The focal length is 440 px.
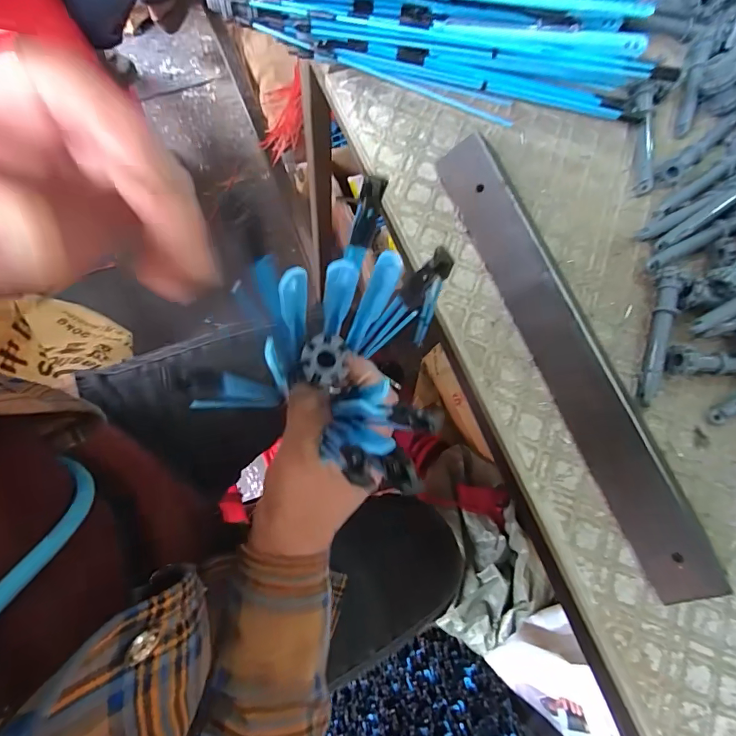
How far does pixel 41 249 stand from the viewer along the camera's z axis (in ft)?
0.581

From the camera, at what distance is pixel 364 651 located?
41.4 cm

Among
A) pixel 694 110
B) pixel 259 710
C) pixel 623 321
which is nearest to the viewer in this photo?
pixel 259 710

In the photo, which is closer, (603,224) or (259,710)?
(259,710)

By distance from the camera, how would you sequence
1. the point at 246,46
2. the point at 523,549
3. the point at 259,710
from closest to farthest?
the point at 259,710 < the point at 523,549 < the point at 246,46

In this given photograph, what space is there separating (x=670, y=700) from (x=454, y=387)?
73.6 centimetres

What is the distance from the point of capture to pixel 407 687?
0.773 metres

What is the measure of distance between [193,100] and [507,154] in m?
1.226

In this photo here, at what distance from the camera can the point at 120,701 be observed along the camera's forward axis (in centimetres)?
17.1

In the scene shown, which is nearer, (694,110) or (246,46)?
(694,110)

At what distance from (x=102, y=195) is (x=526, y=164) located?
11.31 inches

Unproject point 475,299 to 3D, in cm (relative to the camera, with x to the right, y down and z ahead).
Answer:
(7.3, -4.6, 29.7)

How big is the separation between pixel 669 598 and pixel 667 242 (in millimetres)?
233

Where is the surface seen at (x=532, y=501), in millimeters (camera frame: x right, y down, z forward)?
(100, 82, 268)

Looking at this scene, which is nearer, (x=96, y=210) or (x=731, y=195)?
(x=96, y=210)

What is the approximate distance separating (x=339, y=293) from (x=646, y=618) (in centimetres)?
25.9

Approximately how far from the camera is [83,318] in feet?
2.732

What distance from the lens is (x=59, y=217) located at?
0.168 meters

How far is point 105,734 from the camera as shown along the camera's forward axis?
6.39 inches

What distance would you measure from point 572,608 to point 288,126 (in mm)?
1077

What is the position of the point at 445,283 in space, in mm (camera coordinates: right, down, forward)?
(53, -57, 298)

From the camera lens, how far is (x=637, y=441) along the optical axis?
0.260 metres

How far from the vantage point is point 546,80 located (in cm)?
32.0
